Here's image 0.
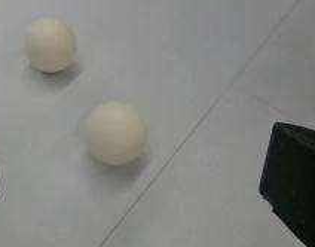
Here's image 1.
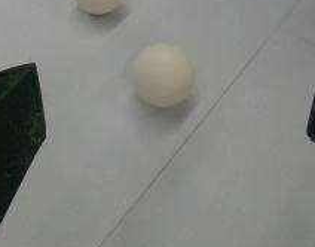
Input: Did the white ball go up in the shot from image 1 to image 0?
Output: no
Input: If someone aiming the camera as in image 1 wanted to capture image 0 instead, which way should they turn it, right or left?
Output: right
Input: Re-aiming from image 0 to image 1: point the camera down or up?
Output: down
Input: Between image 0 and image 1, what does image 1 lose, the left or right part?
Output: right
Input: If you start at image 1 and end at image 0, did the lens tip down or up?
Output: up
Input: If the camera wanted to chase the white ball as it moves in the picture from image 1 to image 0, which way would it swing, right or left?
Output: left
